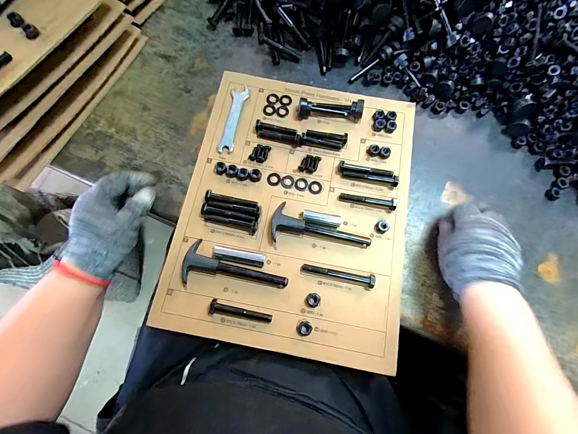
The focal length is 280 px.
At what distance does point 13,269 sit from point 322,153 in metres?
0.755

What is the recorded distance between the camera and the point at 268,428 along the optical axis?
0.220 metres

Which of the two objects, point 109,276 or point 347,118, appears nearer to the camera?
point 109,276

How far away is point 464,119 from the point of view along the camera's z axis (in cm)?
44.5

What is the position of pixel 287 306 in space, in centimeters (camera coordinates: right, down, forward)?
(-0.2, 11.2, 35.2)

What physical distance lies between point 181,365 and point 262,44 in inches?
19.44

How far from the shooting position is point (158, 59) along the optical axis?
457 millimetres

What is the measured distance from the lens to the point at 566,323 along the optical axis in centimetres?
35.8

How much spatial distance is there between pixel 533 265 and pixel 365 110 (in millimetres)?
313

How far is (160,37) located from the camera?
1.543 feet

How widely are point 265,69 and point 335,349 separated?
16.71 inches

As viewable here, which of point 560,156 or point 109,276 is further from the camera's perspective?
point 560,156

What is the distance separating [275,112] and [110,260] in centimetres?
29.7

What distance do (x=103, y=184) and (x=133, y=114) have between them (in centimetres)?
16.2

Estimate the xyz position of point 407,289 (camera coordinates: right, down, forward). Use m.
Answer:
(0.152, 0.093, 0.366)

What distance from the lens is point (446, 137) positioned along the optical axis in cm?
43.7

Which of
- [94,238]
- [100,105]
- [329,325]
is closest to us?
[94,238]

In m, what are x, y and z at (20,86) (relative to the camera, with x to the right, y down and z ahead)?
(-0.330, -0.161, 0.350)

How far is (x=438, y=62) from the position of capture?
435 millimetres

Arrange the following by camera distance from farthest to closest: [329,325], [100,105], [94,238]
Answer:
[100,105]
[329,325]
[94,238]

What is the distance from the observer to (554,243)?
1.263 ft

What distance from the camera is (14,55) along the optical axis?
0.345 m

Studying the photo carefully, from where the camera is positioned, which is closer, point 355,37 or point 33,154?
point 33,154
